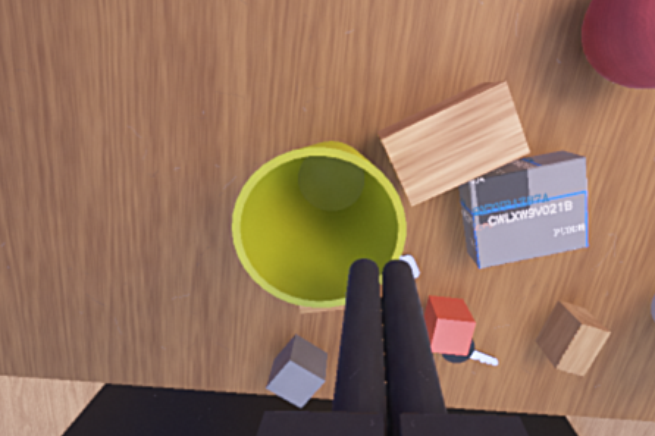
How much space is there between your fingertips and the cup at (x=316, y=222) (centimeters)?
It measures 8.7 centimeters.

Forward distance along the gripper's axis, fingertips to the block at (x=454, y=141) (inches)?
That'd be 2.8 inches.

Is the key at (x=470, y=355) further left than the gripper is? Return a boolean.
False

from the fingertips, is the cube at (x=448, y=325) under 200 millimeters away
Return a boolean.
True

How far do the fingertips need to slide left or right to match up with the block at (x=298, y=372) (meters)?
0.051 meters left to line up with the block at (x=298, y=372).

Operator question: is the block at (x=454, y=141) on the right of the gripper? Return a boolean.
True

